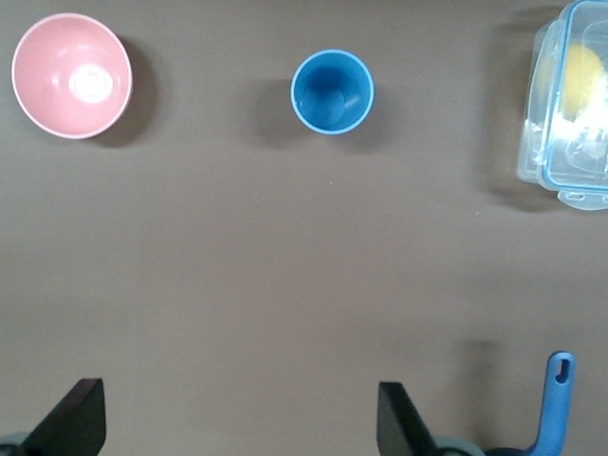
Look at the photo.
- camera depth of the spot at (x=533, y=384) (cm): 64
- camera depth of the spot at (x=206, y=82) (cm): 56
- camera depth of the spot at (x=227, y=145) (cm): 57
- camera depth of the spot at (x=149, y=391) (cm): 61
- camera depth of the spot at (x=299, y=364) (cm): 62
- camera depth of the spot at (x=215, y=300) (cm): 60
